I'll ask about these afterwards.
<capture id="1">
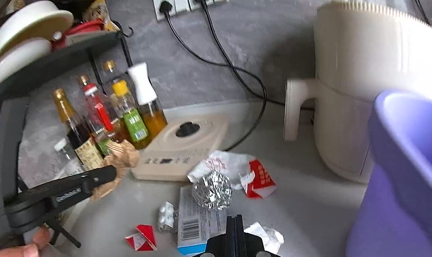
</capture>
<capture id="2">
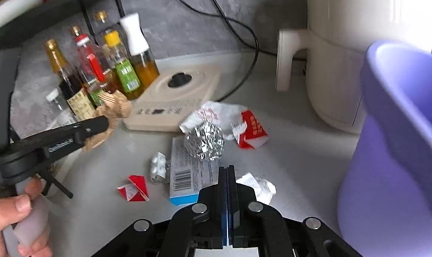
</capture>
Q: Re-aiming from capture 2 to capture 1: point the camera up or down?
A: Up
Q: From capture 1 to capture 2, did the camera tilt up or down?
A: Down
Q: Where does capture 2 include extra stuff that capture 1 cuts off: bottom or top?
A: Bottom
